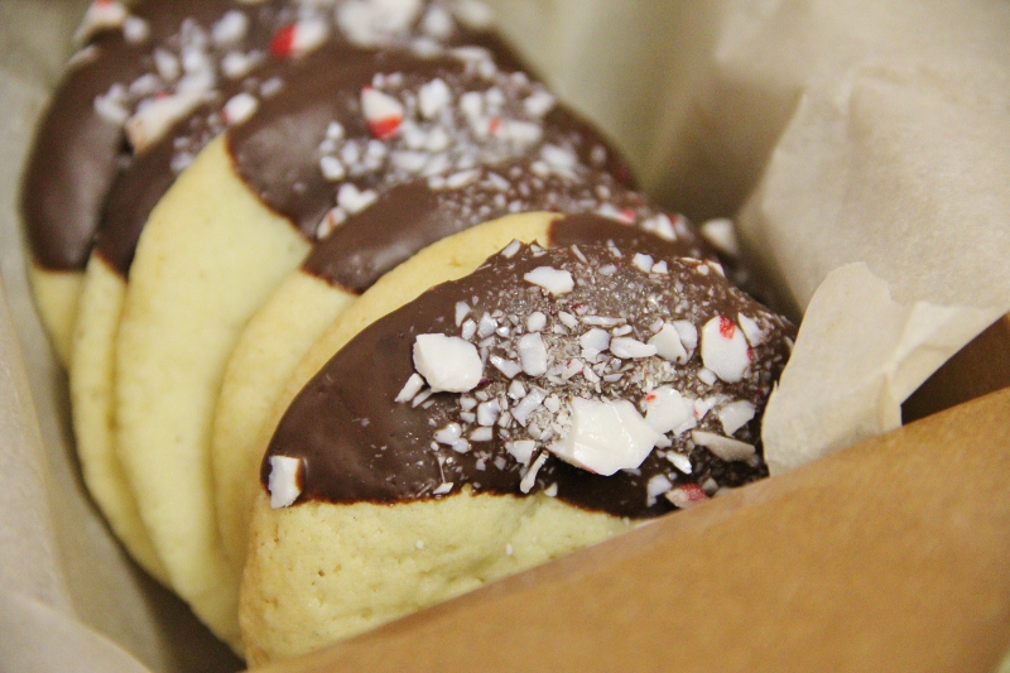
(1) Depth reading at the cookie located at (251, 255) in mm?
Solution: 151mm.
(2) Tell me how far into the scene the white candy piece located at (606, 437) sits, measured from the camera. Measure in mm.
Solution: 123mm.
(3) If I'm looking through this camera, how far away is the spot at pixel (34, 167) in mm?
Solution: 169mm.
